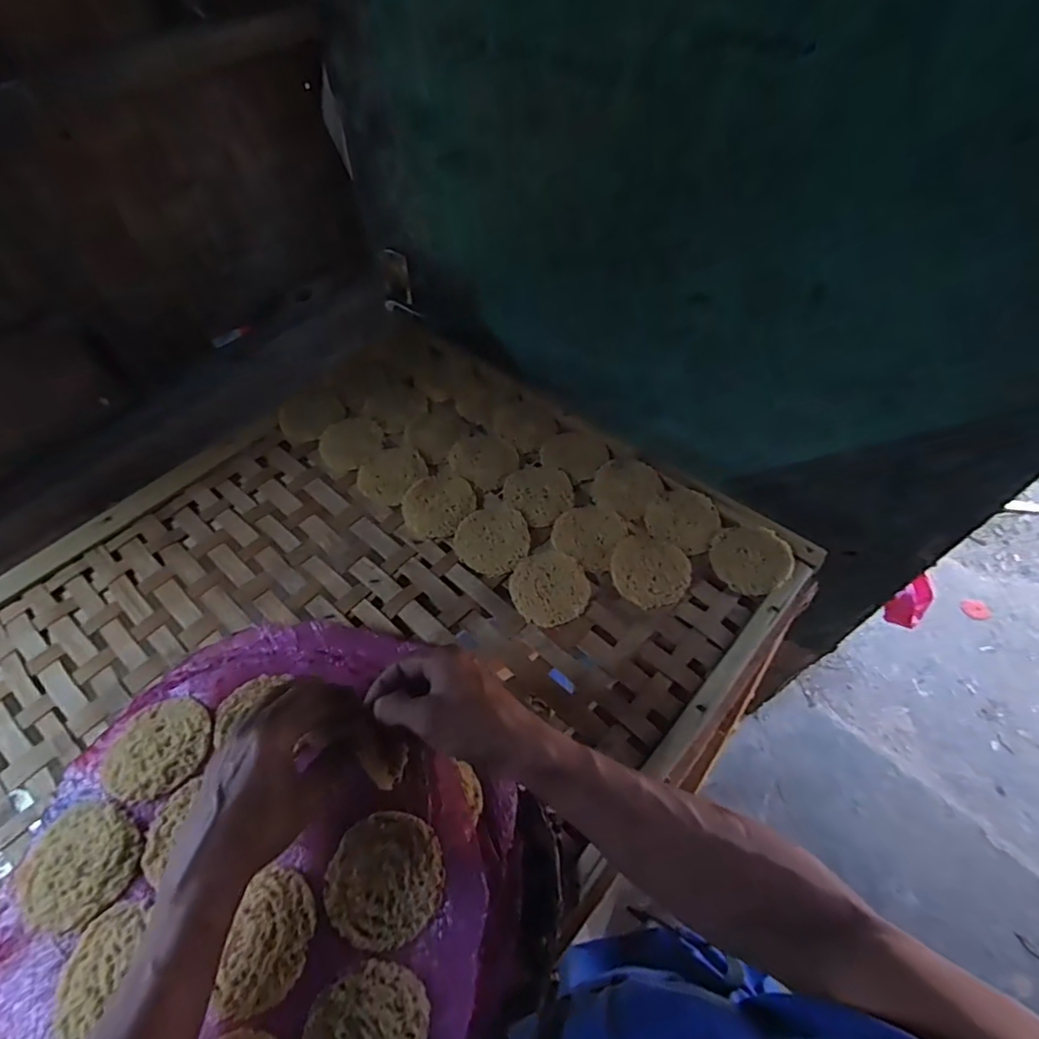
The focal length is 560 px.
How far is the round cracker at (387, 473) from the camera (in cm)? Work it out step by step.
Edge pixels: (414, 450), (368, 499)
True size ≈ 7.9 cm
Size in pixels = √((414 - 368)² + (499 - 450)²) = 67 px
Depth = focal length × true size / size in pixels = 560 × 7.9 / 67 = 66.0 cm
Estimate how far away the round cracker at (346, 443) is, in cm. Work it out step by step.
Edge pixels: (317, 446), (382, 446)
True size ≈ 7.8 cm
Size in pixels = 382 - 317 = 65 px
Depth = focal length × true size / size in pixels = 560 × 7.8 / 65 = 67.2 cm
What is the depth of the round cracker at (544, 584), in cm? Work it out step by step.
Edge pixels: (508, 588), (591, 588)
True size ≈ 8.5 cm
Size in pixels = 591 - 508 = 83 px
Depth = focal length × true size / size in pixels = 560 × 8.5 / 83 = 57.3 cm
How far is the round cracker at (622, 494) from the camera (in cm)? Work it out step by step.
Edge pixels: (597, 471), (655, 500)
True size ≈ 7.4 cm
Size in pixels = √((655 - 597)² + (500 - 471)²) = 65 px
Depth = focal length × true size / size in pixels = 560 × 7.4 / 65 = 63.8 cm
